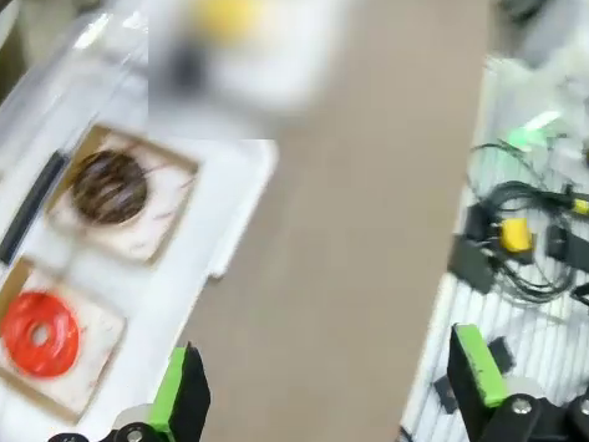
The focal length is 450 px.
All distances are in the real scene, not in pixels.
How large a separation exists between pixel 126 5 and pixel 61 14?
1.609 metres

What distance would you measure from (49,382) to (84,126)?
0.281m

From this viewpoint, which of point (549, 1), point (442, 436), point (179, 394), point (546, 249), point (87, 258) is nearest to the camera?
point (179, 394)

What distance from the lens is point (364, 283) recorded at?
526 millimetres

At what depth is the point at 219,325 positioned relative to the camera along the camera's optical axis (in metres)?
0.476

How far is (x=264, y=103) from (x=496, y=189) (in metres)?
0.478

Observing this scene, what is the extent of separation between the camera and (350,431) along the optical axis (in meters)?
0.466

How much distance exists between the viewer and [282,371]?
47.4 centimetres

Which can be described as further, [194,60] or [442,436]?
[442,436]

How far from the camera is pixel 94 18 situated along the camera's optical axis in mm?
362

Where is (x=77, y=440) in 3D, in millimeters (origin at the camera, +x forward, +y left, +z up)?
(98, 56, -57)

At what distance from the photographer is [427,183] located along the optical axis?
58.8 centimetres

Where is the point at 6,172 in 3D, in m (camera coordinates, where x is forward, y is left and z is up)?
(0.295, 0.219, 0.036)

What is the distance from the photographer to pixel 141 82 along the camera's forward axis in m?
0.535

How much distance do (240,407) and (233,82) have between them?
1.268ft

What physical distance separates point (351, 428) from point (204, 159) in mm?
353

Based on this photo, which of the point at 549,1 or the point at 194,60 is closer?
the point at 194,60

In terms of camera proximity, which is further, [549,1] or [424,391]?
[549,1]

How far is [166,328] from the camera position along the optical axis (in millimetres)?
455

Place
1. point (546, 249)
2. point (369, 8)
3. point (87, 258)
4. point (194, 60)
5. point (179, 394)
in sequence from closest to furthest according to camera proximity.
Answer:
point (179, 394)
point (87, 258)
point (194, 60)
point (369, 8)
point (546, 249)

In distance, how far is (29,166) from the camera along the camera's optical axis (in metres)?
0.294

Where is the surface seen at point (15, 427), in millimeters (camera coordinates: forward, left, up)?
(379, 294, -221)

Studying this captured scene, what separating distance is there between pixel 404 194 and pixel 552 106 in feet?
1.427
